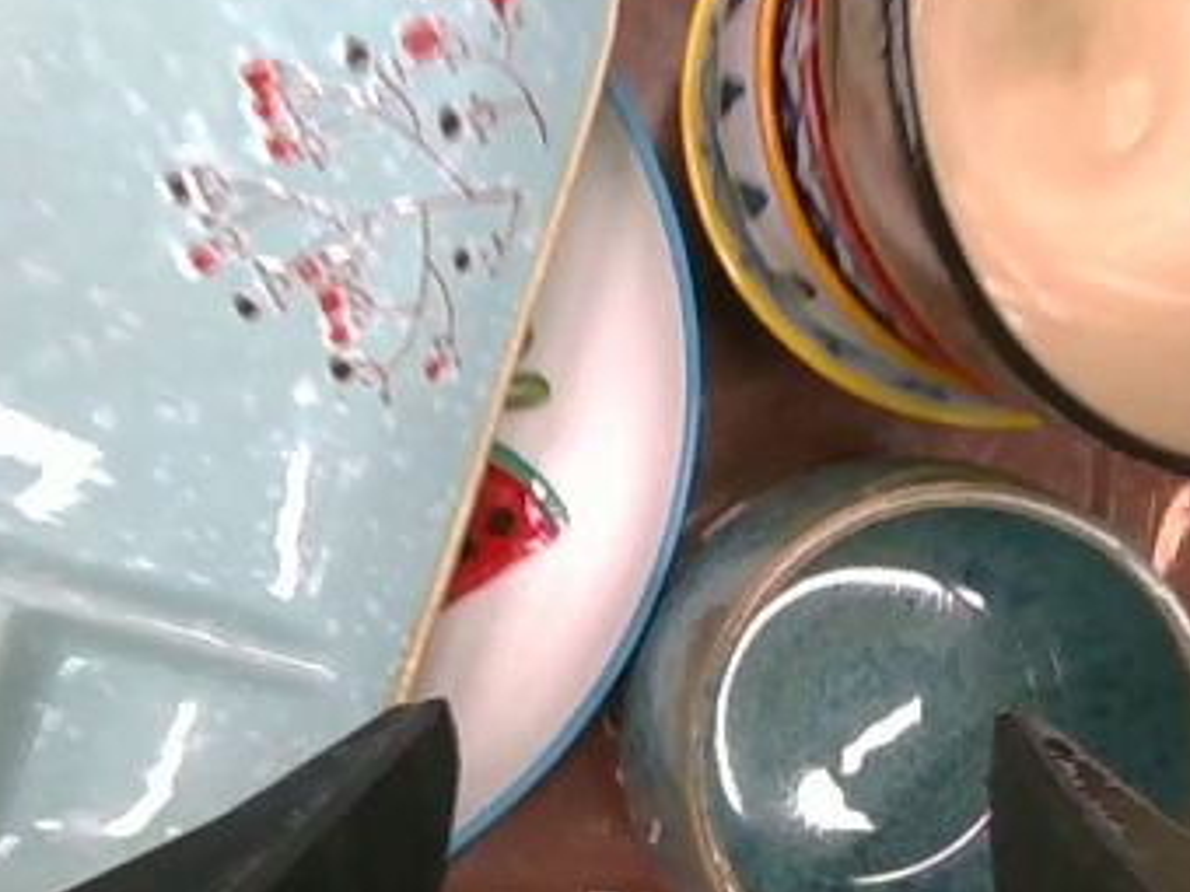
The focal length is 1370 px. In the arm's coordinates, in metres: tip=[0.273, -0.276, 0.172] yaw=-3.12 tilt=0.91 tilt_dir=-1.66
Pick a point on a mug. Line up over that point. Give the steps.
Mug: at (852, 627)
Where the gripper would land: (669, 693)
Offset right in the image ≈ 0.043 m
Offset up in the image ≈ 0.009 m
Image right, in the arm's axes = (cos(yaw), sin(yaw)) = (cos(-3.12), sin(-3.12)) = (-1.000, -0.022)
Image up, in the arm's axes = (-sin(yaw), cos(yaw)) = (0.022, -1.000)
Move = offset right × image right + offset up × image up = 0.043 × (-1.000, -0.022) + 0.009 × (0.022, -1.000) = (-0.043, -0.010) m
New position = tip + move = (0.273, -0.276) + (-0.043, -0.010) = (0.230, -0.286) m
Distance to move = √((-0.043)² + (-0.010)²) = 0.044 m
Lined up to begin with (within 0.02 m)? 0.044 ≥ 0.02, so no
